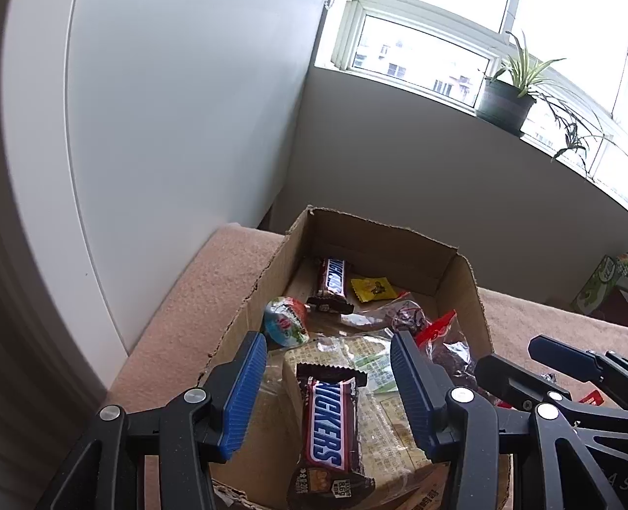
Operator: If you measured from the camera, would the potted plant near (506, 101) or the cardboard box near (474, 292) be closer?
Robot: That's the cardboard box.
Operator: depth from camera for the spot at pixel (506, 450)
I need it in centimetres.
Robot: Depth: 5.8 centimetres.
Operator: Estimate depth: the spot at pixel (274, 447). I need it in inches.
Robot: The depth is 6.3 inches.
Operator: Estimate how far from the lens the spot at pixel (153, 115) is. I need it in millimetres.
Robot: I'd estimate 163 millimetres.
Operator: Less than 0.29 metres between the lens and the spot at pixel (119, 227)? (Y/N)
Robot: Y.
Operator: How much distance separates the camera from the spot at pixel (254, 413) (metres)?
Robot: It's about 0.174 metres away.
